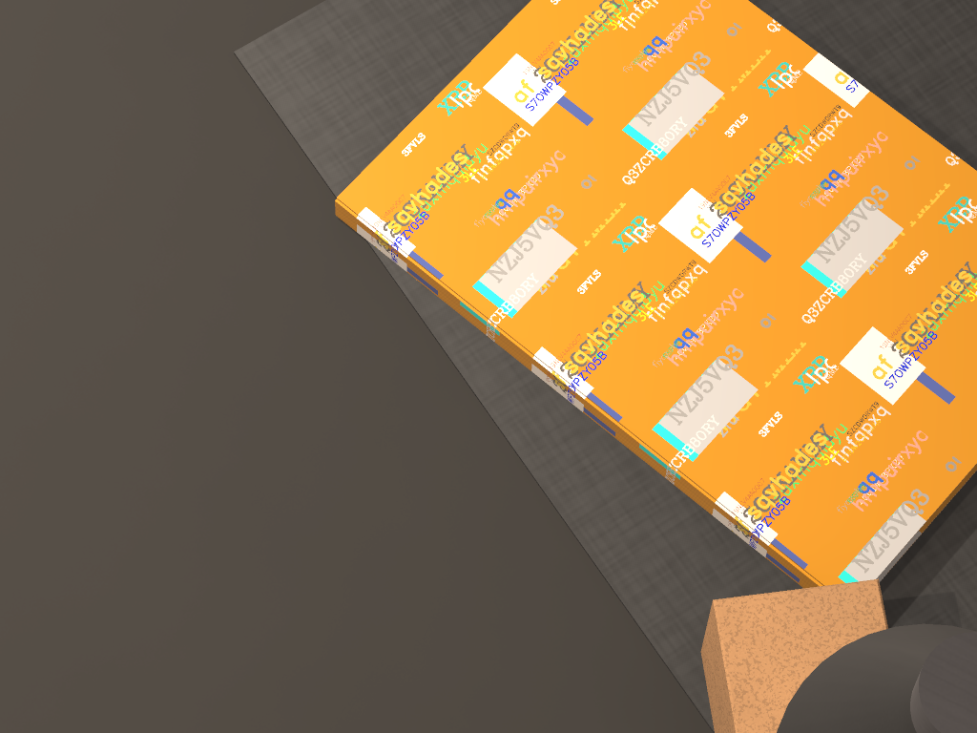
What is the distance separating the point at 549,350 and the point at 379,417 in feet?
0.21

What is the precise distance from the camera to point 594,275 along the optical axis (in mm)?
1202

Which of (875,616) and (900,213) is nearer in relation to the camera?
(875,616)

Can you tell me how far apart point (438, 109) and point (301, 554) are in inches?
6.81

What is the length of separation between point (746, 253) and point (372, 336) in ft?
0.45

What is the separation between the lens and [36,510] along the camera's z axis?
1.18 meters

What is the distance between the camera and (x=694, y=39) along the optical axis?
4.069ft

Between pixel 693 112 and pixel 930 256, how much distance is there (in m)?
0.10

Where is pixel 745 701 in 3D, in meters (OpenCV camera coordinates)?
(0.083, 0.108, 1.097)

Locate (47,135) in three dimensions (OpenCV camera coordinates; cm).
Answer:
(-16.1, -8.4, 123.7)

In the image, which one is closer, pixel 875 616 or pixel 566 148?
pixel 875 616

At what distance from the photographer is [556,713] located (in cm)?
115.3

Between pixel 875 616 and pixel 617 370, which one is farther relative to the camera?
pixel 617 370

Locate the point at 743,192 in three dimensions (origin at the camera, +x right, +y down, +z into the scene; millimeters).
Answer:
(91, -62, 1216)

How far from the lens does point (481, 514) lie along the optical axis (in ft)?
3.88

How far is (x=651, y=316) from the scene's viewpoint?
1.20 m

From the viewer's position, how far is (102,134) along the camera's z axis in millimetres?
1237

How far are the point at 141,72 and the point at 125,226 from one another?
63 mm

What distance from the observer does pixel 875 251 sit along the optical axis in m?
1.21

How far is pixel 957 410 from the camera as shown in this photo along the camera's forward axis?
1184 mm

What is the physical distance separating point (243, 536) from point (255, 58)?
0.19 meters
